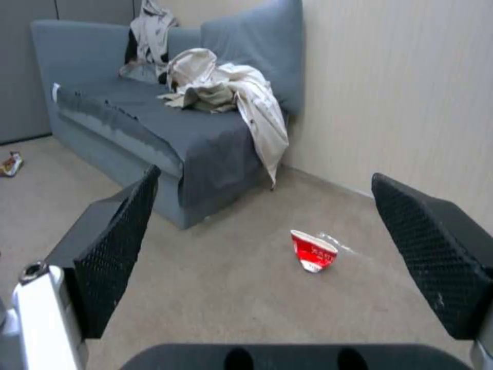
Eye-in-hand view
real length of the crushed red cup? About 13 centimetres
